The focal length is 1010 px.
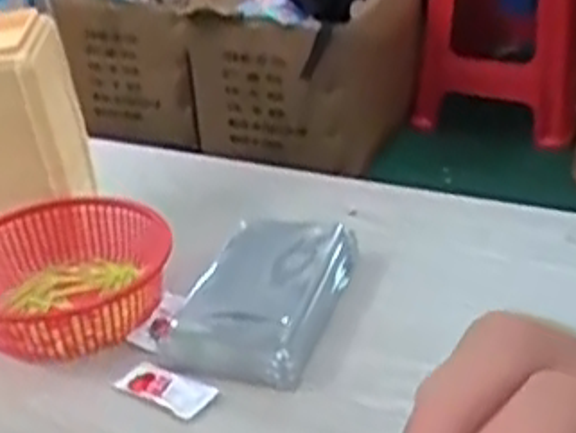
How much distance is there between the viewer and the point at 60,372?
58.6cm

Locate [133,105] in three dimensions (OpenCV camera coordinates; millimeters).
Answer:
(-438, -315, 2877)

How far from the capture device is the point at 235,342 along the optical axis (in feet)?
1.910

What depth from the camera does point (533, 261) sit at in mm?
721

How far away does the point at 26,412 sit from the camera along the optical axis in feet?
1.823

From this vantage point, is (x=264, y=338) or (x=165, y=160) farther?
(x=165, y=160)

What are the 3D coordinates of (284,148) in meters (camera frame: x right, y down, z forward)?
(-0.011, -0.199, 2.972)

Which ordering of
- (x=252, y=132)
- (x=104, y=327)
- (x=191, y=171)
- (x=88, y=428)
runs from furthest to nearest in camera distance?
(x=252, y=132) > (x=191, y=171) > (x=104, y=327) > (x=88, y=428)

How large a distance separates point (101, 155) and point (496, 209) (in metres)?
0.333

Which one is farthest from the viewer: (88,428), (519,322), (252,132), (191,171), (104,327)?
(252,132)

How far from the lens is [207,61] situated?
2667mm

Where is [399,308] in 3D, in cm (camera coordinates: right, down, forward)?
(7.3, 6.0, 66.1)

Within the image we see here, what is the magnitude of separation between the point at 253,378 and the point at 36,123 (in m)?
0.230

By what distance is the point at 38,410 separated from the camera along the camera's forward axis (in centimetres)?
55.6

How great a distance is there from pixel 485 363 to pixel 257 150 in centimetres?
272.2

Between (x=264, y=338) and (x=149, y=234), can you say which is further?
(x=149, y=234)

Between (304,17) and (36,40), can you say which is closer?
(36,40)

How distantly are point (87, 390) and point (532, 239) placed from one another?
13.52 inches

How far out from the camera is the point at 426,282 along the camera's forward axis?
27.23 inches

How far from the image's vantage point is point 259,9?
2931 millimetres

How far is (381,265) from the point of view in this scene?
70.2cm

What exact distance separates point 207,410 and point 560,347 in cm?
35.1

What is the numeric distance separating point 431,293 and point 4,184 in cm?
30.1
